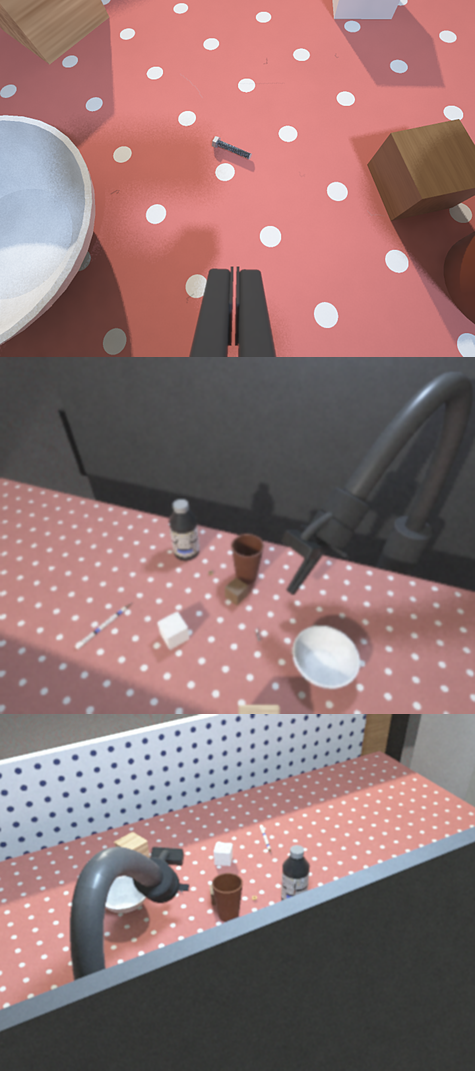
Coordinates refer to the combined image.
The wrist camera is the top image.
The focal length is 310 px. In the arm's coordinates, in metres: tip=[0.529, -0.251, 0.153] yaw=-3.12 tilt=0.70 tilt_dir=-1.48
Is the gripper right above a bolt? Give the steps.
Bolt: pixel (230, 147)
Spot straight below the gripper: (241, 296)
Gap right in the picture ≈ -0.008 m
Gap up in the picture ≈ 0.080 m
Picture right, in the arm's axes = (cos(yaw), sin(yaw)) = (cos(-3.12), sin(-3.12)) = (-1.000, -0.022)
Picture up, in the arm's axes = (-sin(yaw), cos(yaw)) = (0.022, -1.000)
Move = gap right * picture right + gap up * picture up = -0.008 * (-1.000, -0.022) + 0.080 * (0.022, -1.000) = (0.010, -0.080) m
New position = tip + move = (0.529, -0.251) + (0.010, -0.080) = (0.539, -0.331) m
Distance to move = sqrt(0.010^2 + (-0.080)^2) = 0.081 m
Lined up (within 0.02 m)? 0.081 >= 0.02, so no
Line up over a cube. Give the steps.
Cube: pixel (425, 169)
Spot straight below the gripper: (241, 296)
Gap right in the picture ≈ 0.081 m
Gap up in the picture ≈ 0.052 m
Picture right, in the arm's axes = (cos(yaw), sin(yaw)) = (cos(-3.12), sin(-3.12)) = (-1.000, -0.022)
Picture up, in the arm's axes = (-sin(yaw), cos(yaw)) = (0.022, -1.000)
Move = gap right * picture right + gap up * picture up = 0.081 * (-1.000, -0.022) + 0.052 * (0.022, -1.000) = (-0.080, -0.054) m
New position = tip + move = (0.529, -0.251) + (-0.080, -0.054) = (0.449, -0.305) m
Distance to move = sqrt((-0.080)^2 + (-0.054)^2) = 0.097 m
Lined up before moving (within 0.02 m)? 0.097 >= 0.02, so no
